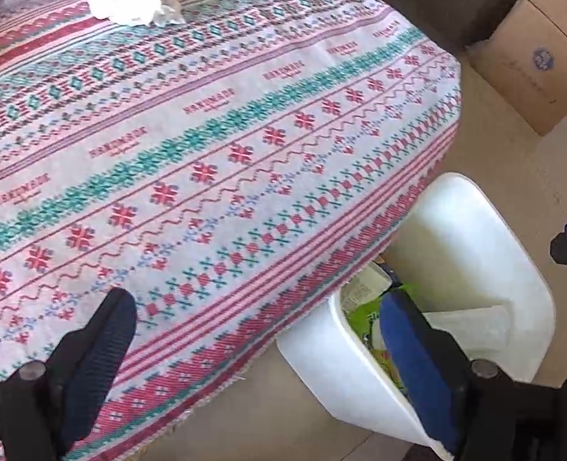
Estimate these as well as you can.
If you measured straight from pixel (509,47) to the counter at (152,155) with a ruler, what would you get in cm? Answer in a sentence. Measured point to point, pixel (509,47) and the counter at (152,155) are 103.8 cm apart.
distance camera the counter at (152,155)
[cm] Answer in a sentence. The depth of the counter at (152,155) is 21.6 cm.
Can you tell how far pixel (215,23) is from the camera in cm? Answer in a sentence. The camera sees pixel (215,23) at a depth of 27.7 cm.
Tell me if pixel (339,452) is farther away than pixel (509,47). no
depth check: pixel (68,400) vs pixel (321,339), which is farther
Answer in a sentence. Comparing how far pixel (68,400) and pixel (321,339) are from the camera, the farther is pixel (321,339).
